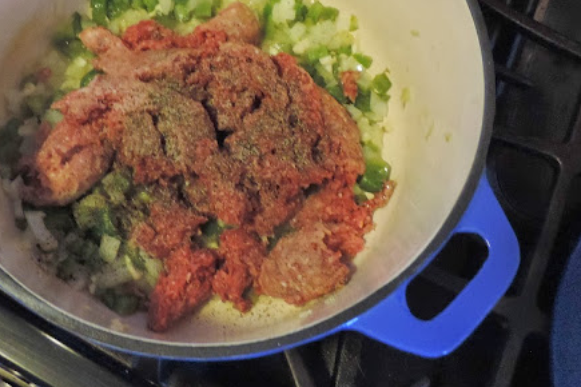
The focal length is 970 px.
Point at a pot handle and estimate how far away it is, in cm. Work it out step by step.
Position in the image: (465, 303)
Endpoints: (397, 347), (509, 223)
Span in pixels = √((509 − 397)² + (347 − 223)²) = 167 px
Physical span ≈ 7.3 cm
Distance from the camera = focal length × physical span ÷ span in pixels = 970 × 7.3 ÷ 167 = 42.4 cm
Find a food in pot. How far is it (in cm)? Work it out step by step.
Position in the image: (201, 142)
Endpoints: (3, 168), (382, 118)
Span in pixels = √((382 − 3)² + (168 − 118)²) = 382 px
Physical span ≈ 20.2 cm
Distance from the camera = focal length × physical span ÷ span in pixels = 970 × 20.2 ÷ 382 = 51.3 cm
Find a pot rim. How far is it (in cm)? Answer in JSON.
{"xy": [118, 335], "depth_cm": 39.8}
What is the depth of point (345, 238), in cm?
50.4
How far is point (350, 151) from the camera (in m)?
0.520
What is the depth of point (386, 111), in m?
0.555
